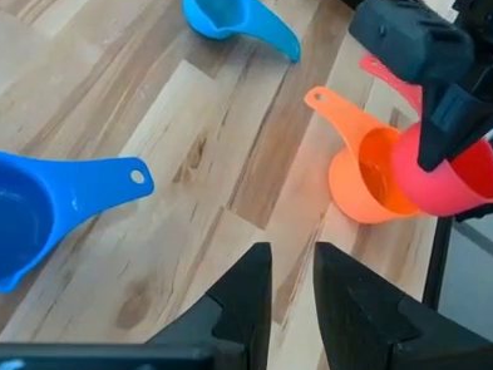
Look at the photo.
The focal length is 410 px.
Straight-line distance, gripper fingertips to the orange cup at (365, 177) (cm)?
26.6 cm
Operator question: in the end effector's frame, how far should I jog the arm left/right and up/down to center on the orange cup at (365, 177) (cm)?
right 8.3 cm, down 5.6 cm
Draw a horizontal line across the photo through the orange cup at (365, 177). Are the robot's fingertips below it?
yes
